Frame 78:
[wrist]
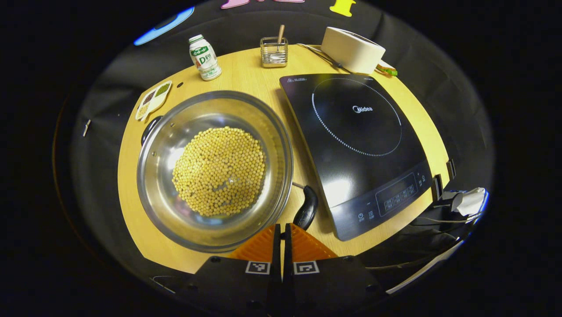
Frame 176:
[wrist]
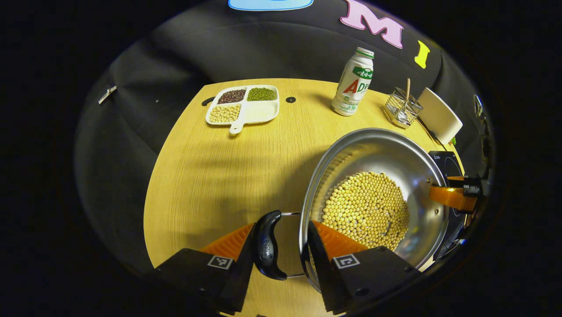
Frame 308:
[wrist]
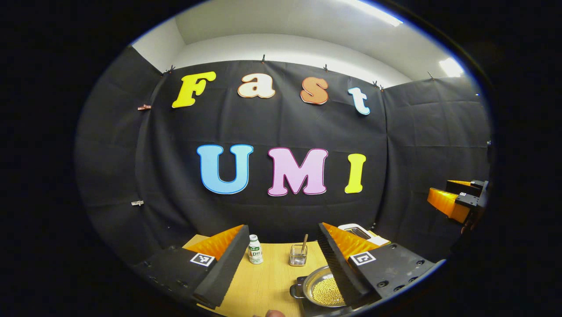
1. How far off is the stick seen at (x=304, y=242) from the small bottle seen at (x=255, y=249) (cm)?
~23.1 centimeters
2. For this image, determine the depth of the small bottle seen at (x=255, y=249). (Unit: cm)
~48.0 centimeters
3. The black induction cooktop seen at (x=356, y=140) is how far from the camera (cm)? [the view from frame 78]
~19.7 centimeters
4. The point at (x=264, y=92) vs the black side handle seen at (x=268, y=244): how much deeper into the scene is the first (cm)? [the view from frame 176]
~22.0 centimeters
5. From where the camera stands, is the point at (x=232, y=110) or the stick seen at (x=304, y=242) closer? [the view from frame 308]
the stick seen at (x=304, y=242)
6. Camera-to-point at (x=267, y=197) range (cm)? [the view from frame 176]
~19.1 centimeters
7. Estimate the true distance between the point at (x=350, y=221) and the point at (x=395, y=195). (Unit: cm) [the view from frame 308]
~41.5 centimeters
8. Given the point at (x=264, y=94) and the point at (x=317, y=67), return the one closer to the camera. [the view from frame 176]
the point at (x=264, y=94)
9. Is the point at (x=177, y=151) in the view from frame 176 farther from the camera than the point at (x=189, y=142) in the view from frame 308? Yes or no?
no
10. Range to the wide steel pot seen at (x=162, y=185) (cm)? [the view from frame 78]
~19.7 centimeters
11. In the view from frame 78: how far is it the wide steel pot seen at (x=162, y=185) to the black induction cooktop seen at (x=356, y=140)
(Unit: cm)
~35.8 centimeters
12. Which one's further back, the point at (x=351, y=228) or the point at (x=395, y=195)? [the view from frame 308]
the point at (x=395, y=195)
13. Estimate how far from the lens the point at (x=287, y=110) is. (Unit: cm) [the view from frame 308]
~82.2 centimeters
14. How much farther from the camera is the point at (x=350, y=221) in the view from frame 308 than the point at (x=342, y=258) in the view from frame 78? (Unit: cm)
75.5 centimeters
